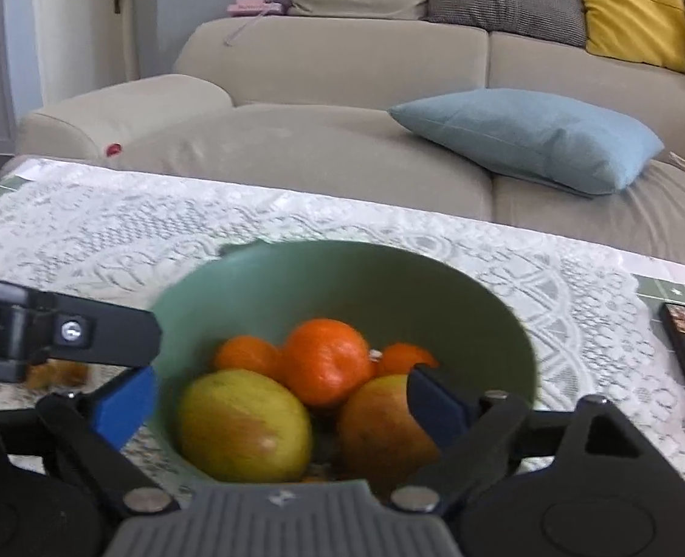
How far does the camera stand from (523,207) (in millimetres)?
636

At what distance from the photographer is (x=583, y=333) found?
35.8 centimetres

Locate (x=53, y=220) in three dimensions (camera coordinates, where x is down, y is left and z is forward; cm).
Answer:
(-7.3, 36.9, 50.0)

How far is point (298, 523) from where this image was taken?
0.174 feet

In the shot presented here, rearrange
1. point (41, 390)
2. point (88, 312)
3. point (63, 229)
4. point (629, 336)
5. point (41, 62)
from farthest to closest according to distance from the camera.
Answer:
point (41, 62) > point (63, 229) > point (629, 336) > point (41, 390) > point (88, 312)

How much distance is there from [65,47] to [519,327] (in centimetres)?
289.9

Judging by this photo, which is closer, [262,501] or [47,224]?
[262,501]

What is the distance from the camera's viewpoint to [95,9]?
2217 mm

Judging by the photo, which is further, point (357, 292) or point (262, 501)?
point (357, 292)

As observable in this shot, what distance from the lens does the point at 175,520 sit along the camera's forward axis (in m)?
0.051

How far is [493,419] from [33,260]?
0.487m

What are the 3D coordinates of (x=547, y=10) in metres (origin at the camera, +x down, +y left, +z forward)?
(-0.746, -0.614, 1.043)

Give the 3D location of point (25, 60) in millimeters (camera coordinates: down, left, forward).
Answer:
(-1165, 1653, 1782)

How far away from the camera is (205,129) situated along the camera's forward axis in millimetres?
887

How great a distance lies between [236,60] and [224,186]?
865 mm

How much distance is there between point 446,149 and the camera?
31.66 inches

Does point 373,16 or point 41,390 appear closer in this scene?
point 41,390

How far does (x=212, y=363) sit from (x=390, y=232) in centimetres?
29.3

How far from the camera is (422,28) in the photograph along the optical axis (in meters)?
1.153

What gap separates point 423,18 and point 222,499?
55.71 inches

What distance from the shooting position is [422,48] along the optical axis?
114.9 centimetres

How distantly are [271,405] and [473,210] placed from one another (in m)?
0.512

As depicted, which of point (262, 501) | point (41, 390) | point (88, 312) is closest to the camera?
point (262, 501)
